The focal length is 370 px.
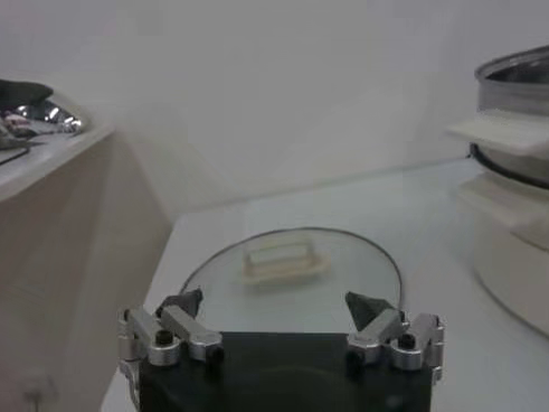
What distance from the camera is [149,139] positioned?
2.221 ft

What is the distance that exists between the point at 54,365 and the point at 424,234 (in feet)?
2.978

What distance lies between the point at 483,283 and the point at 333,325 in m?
0.174

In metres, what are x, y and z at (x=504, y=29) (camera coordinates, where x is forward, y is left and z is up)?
(0.633, -0.390, 0.298)

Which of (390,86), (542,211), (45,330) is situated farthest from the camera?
(45,330)

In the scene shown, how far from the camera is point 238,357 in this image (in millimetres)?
148

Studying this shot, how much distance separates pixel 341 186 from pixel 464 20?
0.343m

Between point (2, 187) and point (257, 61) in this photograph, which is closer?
point (2, 187)

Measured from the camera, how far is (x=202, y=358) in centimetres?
14.5

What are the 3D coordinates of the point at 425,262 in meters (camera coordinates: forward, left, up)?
(0.465, -0.188, -0.070)

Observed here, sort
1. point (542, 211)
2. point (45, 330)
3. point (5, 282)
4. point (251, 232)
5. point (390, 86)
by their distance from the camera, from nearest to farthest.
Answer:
1. point (542, 211)
2. point (251, 232)
3. point (390, 86)
4. point (5, 282)
5. point (45, 330)

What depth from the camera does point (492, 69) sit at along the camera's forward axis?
0.382 metres

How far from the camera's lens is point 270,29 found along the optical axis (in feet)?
2.016

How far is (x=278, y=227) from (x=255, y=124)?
201 millimetres

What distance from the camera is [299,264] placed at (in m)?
0.445

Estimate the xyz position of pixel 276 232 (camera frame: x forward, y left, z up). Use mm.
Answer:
(601, -3, -43)

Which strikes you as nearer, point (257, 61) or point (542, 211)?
point (542, 211)

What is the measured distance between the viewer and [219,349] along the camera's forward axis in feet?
0.489

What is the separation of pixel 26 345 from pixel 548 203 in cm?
103.8

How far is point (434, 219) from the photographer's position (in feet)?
1.799

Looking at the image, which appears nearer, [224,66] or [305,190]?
[224,66]

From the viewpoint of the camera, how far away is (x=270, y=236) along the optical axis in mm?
587

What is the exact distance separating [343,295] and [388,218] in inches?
7.41
